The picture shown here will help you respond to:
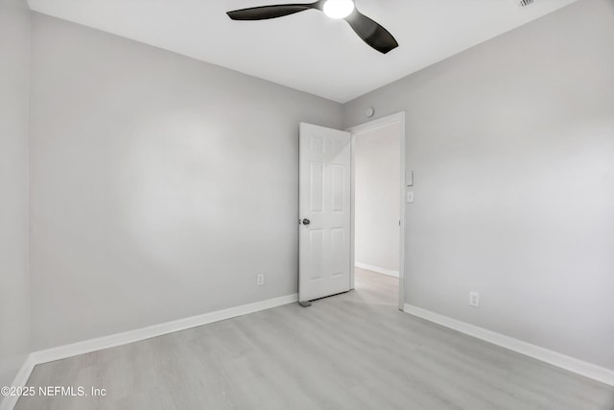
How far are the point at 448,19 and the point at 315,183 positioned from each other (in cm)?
199

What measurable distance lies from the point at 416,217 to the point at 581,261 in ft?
4.18

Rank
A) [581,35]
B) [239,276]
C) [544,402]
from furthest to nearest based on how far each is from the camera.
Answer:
1. [239,276]
2. [581,35]
3. [544,402]

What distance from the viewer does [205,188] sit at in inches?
106

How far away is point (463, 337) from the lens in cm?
236

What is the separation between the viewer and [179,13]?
201 centimetres

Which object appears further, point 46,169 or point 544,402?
point 46,169

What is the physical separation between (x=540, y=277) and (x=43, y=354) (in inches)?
148

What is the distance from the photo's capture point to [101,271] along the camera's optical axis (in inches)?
86.2

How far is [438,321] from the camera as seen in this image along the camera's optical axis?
8.69 ft

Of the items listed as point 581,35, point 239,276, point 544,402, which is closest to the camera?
point 544,402

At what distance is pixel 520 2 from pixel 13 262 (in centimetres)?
374

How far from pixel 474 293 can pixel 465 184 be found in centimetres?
98

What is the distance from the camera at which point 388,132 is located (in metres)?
4.59

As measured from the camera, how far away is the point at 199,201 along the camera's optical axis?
104 inches

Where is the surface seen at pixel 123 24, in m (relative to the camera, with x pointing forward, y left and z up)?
(2.13, 1.45, 1.42)

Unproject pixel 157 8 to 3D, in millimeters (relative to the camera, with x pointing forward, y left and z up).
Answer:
(1954, 1081, 1426)

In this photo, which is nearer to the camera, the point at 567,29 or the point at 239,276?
the point at 567,29

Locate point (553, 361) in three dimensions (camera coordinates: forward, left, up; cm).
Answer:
(197, -180, -114)

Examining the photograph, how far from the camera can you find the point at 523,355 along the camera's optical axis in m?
2.07

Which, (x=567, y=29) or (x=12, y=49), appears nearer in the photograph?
(x=12, y=49)

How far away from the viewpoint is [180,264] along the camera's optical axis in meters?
2.54

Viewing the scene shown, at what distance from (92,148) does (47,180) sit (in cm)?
38
